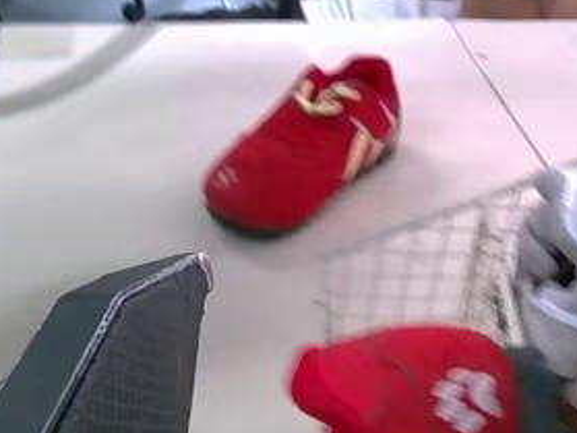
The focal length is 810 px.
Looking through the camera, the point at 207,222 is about 50 cm away.
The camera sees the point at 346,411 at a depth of 20 cm.
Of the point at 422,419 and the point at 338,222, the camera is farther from the point at 338,222.
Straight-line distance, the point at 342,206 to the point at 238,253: 8 cm.
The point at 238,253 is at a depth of 48 cm.
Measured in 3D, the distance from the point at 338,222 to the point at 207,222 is 8 cm.
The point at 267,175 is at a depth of 49 cm.
